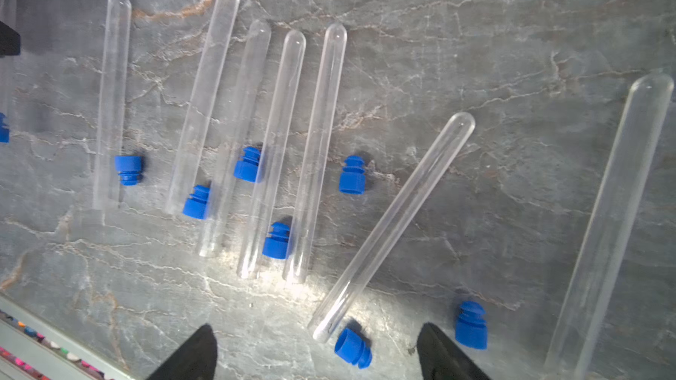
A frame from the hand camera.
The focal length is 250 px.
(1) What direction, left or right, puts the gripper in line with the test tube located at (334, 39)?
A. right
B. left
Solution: A. right
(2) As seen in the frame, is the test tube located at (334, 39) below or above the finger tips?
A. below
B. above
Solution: B. above
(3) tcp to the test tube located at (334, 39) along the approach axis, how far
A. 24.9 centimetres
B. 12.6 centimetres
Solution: B. 12.6 centimetres
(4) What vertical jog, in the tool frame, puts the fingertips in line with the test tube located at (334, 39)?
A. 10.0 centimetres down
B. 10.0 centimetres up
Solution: B. 10.0 centimetres up
